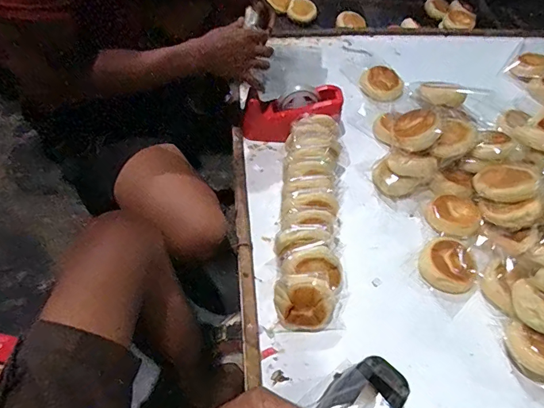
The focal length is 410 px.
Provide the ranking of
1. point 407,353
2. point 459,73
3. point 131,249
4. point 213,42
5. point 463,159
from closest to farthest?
1. point 131,249
2. point 407,353
3. point 213,42
4. point 463,159
5. point 459,73

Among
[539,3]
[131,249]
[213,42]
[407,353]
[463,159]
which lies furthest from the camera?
[539,3]

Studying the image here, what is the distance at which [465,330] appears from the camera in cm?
67.0

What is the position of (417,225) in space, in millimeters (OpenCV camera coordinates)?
(280, 41, 786)

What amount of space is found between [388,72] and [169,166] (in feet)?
1.912

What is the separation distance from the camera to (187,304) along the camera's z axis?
60.2cm

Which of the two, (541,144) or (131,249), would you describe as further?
(541,144)

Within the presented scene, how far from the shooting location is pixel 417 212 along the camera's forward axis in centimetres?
80.8

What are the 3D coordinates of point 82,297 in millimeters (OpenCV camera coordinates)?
(-214, 106, 462)

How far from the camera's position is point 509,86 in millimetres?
1001

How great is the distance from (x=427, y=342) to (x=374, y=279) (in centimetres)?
12.9

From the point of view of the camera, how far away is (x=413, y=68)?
41.47 inches

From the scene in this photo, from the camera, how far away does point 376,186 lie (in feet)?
2.691

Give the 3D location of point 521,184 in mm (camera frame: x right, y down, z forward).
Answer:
(456, -35, 748)

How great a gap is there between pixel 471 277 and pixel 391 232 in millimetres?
153

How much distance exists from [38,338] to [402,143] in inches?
26.76

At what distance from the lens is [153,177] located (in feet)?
2.342

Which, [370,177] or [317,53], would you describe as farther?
[317,53]

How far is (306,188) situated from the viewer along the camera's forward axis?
27.89 inches

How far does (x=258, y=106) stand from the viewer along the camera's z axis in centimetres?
83.0

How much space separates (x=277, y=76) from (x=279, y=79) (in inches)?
0.62

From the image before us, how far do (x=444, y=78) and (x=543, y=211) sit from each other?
0.463 meters

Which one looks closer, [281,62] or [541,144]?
[541,144]
